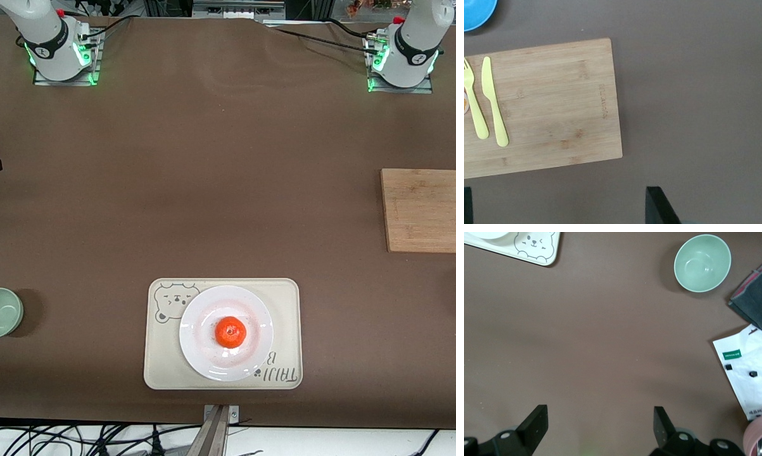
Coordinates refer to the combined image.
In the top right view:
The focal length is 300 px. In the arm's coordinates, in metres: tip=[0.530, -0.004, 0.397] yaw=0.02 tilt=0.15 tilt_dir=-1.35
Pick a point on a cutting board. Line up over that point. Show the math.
Cutting board: at (554, 110)
Where the gripper would land: (566, 67)
Gap right in the picture ~ -0.026 m
Gap up in the picture ~ -0.082 m
Picture right, in the arm's axes = (cos(yaw), sin(yaw)) = (cos(0.02), sin(0.02)) = (1.000, 0.020)
Picture up, in the arm's axes = (-sin(yaw), cos(yaw)) = (-0.020, 1.000)
Move = gap right * picture right + gap up * picture up = -0.026 * (1.000, 0.020) + (-0.082) * (-0.020, 1.000) = (-0.024, -0.083) m
New position = tip + move = (0.530, -0.004) + (-0.024, -0.083) = (0.506, -0.087) m
Length of the move = sqrt((-0.024)**2 + (-0.083)**2) = 0.086 m
Lined up before moving (within 0.02 m)? 0.086 >= 0.02, so no
